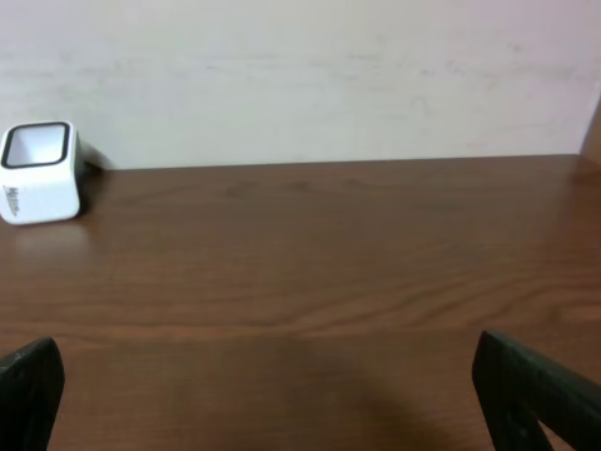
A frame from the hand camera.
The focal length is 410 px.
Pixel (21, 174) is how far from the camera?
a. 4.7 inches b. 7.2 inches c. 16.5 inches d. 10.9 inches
c
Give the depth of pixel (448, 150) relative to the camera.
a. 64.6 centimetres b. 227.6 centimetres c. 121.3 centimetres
a
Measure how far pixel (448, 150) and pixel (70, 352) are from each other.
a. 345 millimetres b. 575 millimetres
b
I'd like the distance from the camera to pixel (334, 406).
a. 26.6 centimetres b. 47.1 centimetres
a
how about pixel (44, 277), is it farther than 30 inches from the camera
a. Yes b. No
b
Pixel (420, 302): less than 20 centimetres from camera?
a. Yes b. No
b
